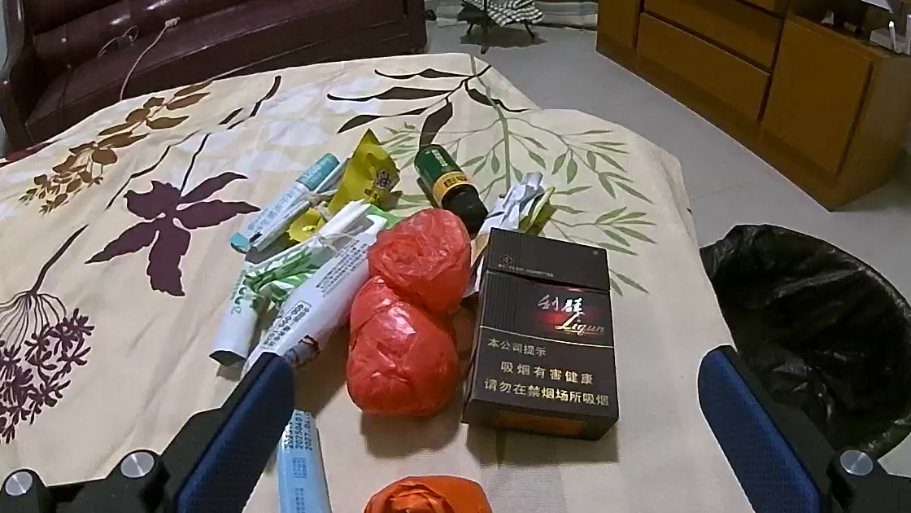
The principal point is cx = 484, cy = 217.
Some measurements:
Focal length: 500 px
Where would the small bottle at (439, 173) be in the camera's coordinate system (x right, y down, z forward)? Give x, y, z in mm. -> (-33, -27, 297)
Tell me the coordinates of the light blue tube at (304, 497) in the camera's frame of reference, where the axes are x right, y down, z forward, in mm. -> (-69, 100, 151)
